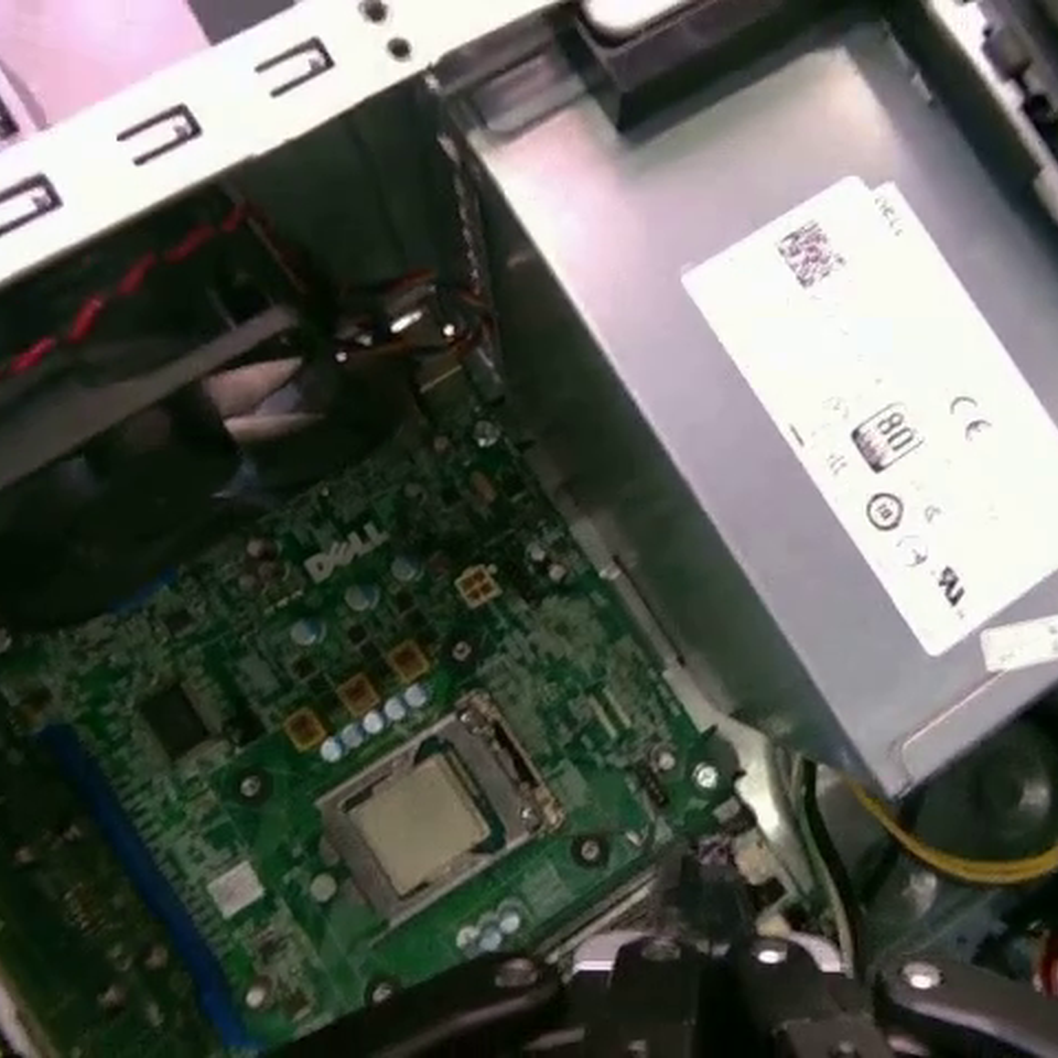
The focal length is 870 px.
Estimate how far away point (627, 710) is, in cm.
28.2
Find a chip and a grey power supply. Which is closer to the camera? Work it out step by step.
Chip: at (173, 717), depth ≈ 26.3 cm
Grey power supply: at (818, 375), depth ≈ 15.1 cm
Depths: 15.1 < 26.3
Closer: grey power supply
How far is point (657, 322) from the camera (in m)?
0.148
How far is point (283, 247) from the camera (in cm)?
17.8
